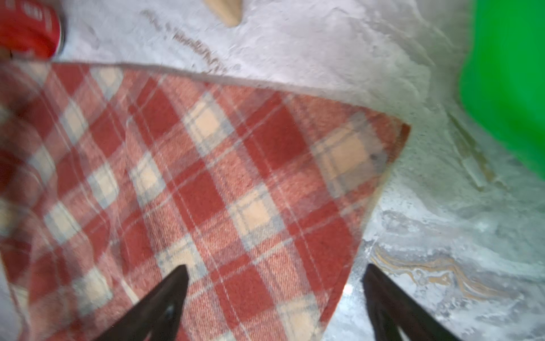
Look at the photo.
Left or right of the gripper: the plaid cloth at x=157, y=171? Tell me briefly. -> Easy: left.
With 300mm more along my pointing direction, would I still be short of the plaid cloth? -> no
